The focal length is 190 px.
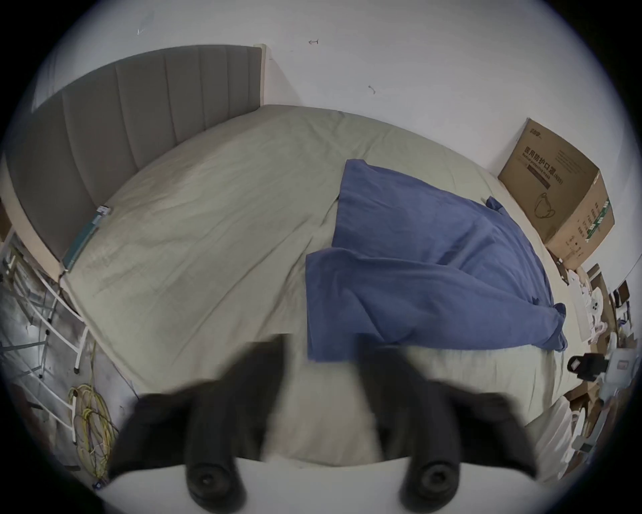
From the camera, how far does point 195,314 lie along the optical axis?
161mm

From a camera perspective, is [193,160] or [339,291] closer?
[339,291]

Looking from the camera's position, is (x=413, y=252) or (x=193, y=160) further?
(x=193, y=160)

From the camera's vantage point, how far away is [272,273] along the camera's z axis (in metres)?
0.203

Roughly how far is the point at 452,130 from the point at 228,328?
1.246 metres

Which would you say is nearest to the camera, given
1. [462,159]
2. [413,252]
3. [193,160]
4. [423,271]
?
[423,271]

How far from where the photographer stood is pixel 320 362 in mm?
152

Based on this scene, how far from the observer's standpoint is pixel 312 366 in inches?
5.96

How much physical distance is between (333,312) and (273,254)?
0.317ft

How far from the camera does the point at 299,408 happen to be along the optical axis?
127mm

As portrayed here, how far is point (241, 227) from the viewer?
23.7cm

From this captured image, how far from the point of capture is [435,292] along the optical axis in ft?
0.609

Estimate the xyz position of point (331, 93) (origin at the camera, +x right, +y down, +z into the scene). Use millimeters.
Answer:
(52, -860, 751)

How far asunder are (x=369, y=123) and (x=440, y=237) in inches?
27.60

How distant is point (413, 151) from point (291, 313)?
67.2 cm

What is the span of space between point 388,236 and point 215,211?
0.257 meters

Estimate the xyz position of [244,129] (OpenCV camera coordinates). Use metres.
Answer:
(-0.252, -0.424, 0.500)

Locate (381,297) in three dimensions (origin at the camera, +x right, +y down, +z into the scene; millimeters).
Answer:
(60, 40, 183)

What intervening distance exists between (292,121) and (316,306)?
0.688 meters

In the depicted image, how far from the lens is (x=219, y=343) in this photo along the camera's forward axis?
14.9 cm

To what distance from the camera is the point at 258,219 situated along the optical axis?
251 millimetres

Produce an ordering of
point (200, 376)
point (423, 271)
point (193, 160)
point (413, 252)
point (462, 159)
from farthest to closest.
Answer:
1. point (462, 159)
2. point (193, 160)
3. point (413, 252)
4. point (423, 271)
5. point (200, 376)
